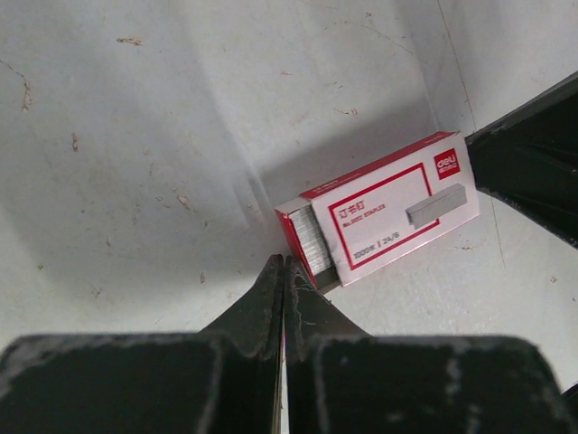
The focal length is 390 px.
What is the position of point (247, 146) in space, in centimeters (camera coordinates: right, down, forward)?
(-1.5, -2.6, 14.3)

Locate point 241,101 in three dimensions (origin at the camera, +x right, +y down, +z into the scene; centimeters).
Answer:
(-1.7, -4.2, 14.0)

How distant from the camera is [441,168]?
0.489 feet

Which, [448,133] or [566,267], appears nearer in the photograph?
[448,133]

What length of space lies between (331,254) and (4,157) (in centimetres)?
11.1

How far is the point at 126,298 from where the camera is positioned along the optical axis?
0.449 ft

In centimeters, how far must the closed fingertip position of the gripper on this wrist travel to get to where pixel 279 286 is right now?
3.8

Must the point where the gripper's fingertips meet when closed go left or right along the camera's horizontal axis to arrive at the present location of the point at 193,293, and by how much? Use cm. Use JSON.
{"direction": "left", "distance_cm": 3.4}

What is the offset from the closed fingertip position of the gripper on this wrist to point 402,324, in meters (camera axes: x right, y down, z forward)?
(0.054, 0.031, 0.028)

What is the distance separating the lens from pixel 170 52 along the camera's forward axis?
0.427 ft

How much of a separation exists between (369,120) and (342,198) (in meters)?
0.040

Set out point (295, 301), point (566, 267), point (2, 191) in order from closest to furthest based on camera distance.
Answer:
point (295, 301)
point (2, 191)
point (566, 267)

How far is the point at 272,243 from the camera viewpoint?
15.1 cm

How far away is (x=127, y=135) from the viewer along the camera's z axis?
0.129 meters

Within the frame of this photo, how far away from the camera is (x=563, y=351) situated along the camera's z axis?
0.216m

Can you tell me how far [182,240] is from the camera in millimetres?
140

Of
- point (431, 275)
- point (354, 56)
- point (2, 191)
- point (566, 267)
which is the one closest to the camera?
point (2, 191)

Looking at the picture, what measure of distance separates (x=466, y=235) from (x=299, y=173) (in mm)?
89

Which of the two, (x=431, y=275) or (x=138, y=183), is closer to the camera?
(x=138, y=183)

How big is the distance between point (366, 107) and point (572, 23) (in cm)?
11.8

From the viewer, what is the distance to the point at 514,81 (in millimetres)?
178

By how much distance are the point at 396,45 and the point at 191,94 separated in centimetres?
8.5

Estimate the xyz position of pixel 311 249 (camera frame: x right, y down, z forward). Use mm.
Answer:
(8, 12, 141)

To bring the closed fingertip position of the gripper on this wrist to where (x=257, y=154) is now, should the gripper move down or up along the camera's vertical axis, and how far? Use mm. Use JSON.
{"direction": "up", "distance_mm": 42}

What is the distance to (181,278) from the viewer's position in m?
0.142

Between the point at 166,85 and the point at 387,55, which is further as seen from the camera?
the point at 387,55

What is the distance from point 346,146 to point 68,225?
0.105 metres
